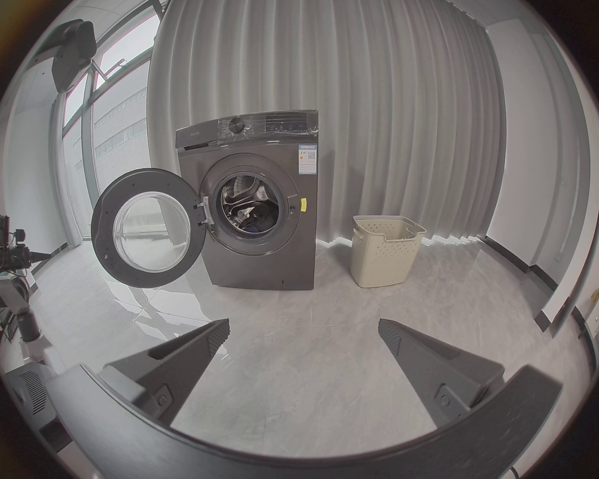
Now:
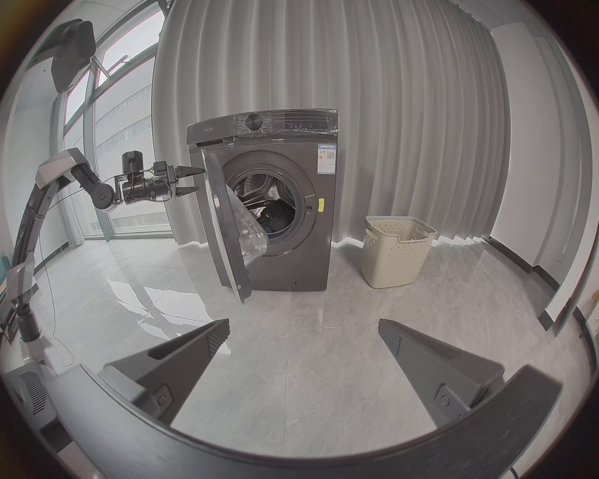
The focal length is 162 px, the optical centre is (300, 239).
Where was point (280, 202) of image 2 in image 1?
[267, 202]
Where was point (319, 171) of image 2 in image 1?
[300, 172]
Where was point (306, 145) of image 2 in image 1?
[287, 146]
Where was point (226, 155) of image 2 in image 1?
[212, 158]
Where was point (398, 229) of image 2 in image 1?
[388, 228]
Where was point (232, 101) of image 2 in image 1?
[223, 104]
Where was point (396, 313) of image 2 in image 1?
[384, 313]
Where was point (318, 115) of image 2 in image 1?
[299, 117]
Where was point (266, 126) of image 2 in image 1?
[248, 129]
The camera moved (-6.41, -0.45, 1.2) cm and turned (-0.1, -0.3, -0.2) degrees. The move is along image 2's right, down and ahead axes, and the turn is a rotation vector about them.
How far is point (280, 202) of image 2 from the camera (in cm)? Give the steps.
Match in image 1: (267, 202)
Lens distortion: small
Corrected for the turn = (267, 202) rotated by (0.1, 0.3, 0.2) degrees = (268, 202)
Disparity in x = 268 − 280 = -12 px
Pixels from centre = 268 − 300 = -32 px
Depth = (focal length × move right − pixels from centre × move ahead) ÷ disparity = (162 × (-6.41) − (-32) × 1.2) ÷ (-12) = (-1038.42 − (-38.4)) ÷ (-12) = -1000.02 ÷ (-12) = 83.3 cm
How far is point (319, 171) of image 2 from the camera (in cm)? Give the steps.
Match in image 1: (300, 172)
Lens distortion: small
Corrected for the turn = (300, 172) rotated by (0.1, 0.3, 0.2) degrees = (301, 172)
Disparity in x = 301 − 319 = -18 px
Pixels from centre = 301 − 300 = 1 px
Depth = (focal length × move right − pixels from centre × move ahead) ÷ disparity = (162 × (-6.41) − 1 × 1.2) ÷ (-18) = (-1038.42 − 1.2) ÷ (-18) = -1039.62 ÷ (-18) = 57.8 cm
